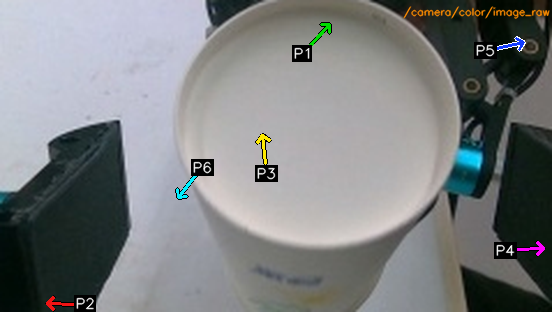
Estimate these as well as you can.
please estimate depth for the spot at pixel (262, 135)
10.0 centimetres
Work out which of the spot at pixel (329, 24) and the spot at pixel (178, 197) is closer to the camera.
The spot at pixel (329, 24)
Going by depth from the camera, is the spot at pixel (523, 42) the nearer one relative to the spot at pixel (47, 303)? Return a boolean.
False
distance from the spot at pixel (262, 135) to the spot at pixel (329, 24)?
2.9 centimetres
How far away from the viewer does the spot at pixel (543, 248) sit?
9.1 centimetres
